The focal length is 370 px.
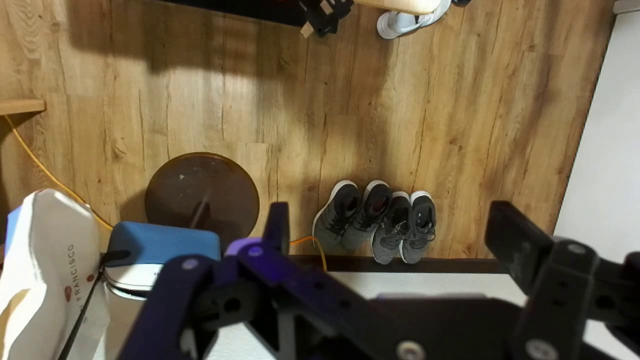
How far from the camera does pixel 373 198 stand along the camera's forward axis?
1.36 metres

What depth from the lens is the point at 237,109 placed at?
4.232ft

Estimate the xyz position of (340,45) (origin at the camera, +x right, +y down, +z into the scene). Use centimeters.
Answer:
(6.4, -47.4, 128.7)

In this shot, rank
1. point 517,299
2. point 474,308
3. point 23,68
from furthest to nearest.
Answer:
point 517,299
point 23,68
point 474,308

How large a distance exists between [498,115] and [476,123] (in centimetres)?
9.3

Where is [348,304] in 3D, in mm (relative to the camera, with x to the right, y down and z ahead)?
(6, 29, 86)

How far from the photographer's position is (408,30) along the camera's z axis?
118.3cm

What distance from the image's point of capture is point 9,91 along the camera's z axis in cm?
114.2

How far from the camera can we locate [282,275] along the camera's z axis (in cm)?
9.9

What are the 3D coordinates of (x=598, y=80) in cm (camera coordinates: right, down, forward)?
(109.3, -39.8, 145.3)

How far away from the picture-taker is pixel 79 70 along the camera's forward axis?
116.0 centimetres

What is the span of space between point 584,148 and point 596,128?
0.09 m

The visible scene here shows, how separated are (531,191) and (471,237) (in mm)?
314

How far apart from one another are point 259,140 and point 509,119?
97.5 centimetres

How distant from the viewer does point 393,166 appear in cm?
142.9

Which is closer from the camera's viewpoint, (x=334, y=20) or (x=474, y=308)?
(x=474, y=308)

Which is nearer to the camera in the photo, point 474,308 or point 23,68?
point 474,308

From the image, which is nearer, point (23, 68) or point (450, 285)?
point (23, 68)

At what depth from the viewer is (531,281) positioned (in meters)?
0.13

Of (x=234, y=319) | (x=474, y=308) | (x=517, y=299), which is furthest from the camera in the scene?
(x=517, y=299)

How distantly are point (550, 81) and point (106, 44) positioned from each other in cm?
158.7

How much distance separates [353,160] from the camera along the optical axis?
1.40m
